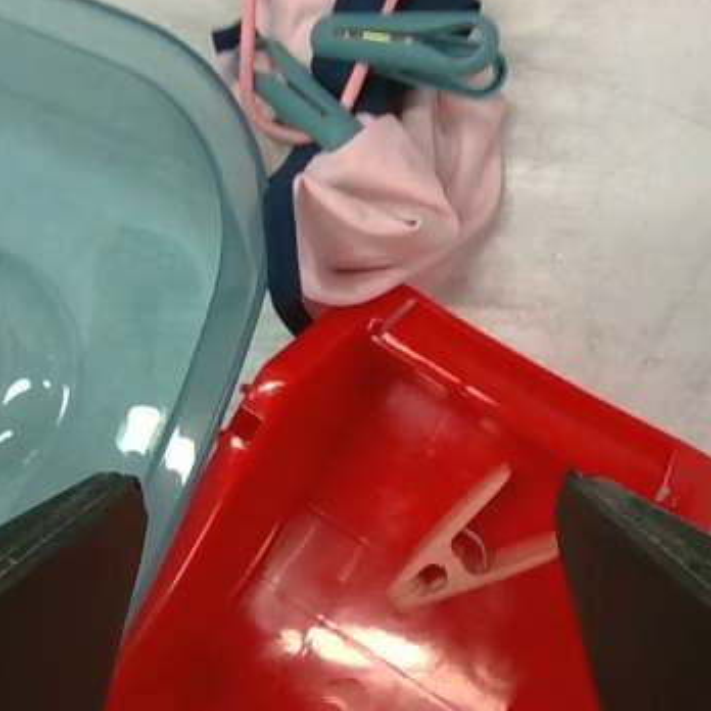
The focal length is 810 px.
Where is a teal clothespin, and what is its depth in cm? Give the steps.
Position in the image: (442, 52)
Opposite edges: (404, 80), (417, 12)
Size in the image = sqrt((417 - 404)**2 + (80 - 12)**2) = 69 px
Real size ~ 1.9 cm
Distance = focal length * real size / size in the image = 810 * 1.9 / 69 = 22.3 cm
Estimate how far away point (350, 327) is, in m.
0.228
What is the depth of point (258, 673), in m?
0.283
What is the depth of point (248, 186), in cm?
21.8
